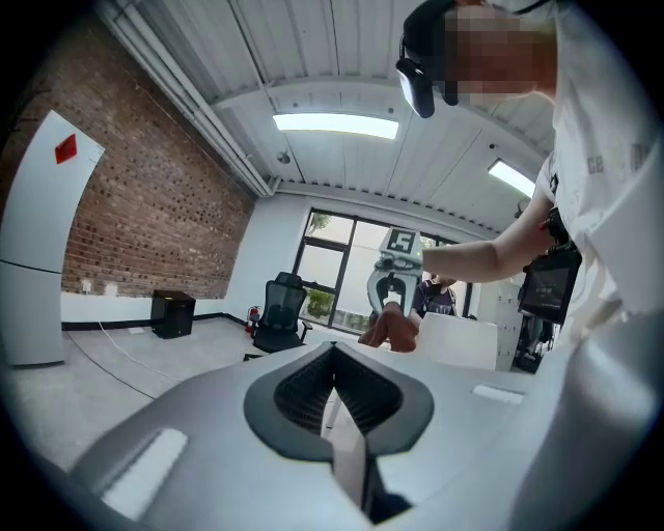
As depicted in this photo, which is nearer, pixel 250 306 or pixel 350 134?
pixel 350 134

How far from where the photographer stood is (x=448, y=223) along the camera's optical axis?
2.42 m

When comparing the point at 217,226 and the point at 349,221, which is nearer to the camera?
the point at 217,226

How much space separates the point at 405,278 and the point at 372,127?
1.50 metres

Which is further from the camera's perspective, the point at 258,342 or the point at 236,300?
the point at 236,300

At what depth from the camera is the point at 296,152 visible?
2.08 m

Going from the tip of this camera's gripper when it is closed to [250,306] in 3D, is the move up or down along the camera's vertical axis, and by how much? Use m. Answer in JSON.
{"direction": "down", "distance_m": 0.736}

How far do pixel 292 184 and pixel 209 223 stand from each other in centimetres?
170.8

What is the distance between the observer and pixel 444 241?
2.75 meters

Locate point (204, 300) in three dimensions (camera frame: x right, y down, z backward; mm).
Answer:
(-2134, 610, -2178)

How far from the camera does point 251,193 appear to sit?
9.105ft

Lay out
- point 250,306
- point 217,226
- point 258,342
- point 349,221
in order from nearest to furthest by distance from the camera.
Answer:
1. point 258,342
2. point 217,226
3. point 250,306
4. point 349,221

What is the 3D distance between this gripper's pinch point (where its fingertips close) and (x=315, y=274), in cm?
283.6

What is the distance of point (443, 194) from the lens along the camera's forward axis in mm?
2050

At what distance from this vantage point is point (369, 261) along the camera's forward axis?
2.86 meters

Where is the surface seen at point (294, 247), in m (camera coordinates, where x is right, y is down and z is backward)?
(-0.685, -0.308, -2.800)

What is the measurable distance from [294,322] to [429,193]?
2786 mm

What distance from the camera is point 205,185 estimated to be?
1.75 metres

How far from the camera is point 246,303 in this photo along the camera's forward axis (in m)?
2.68

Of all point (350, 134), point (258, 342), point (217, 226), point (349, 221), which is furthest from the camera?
point (349, 221)

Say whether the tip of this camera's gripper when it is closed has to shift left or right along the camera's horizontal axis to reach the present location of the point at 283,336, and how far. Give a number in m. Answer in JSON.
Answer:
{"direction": "left", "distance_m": 0.548}

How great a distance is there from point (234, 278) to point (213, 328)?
105.9 centimetres

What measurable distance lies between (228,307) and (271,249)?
1434mm

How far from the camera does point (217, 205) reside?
2.07m

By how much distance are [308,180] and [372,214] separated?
4.533 feet

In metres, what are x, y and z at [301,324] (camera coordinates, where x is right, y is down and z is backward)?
(-0.528, 1.052, -2.607)

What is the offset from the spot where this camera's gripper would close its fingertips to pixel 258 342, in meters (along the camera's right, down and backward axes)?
(-0.696, 0.692, -1.200)
